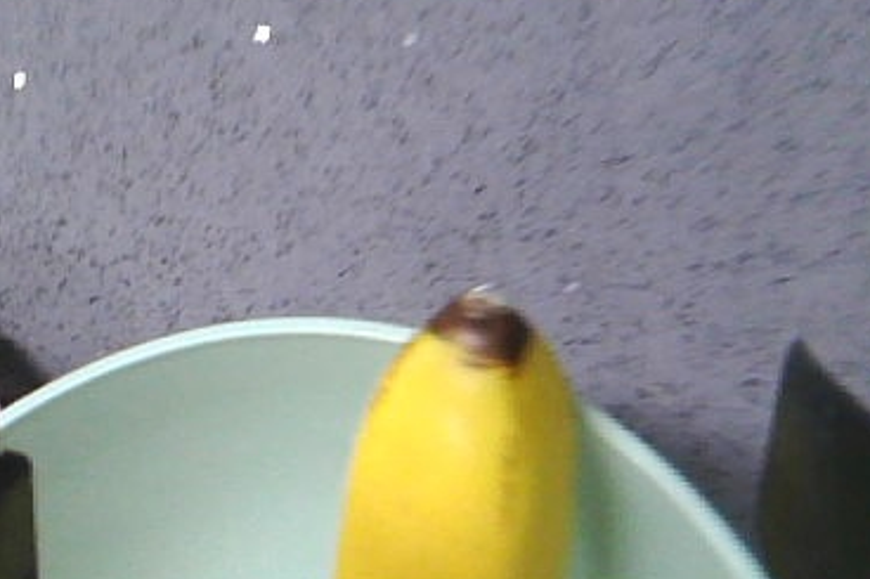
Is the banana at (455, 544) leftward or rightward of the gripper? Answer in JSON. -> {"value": "right"}
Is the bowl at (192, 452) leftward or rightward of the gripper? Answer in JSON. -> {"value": "left"}
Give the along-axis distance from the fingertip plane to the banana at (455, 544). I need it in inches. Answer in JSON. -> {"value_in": 2.2}
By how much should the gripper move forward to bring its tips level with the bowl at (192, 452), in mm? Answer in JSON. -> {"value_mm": 113}
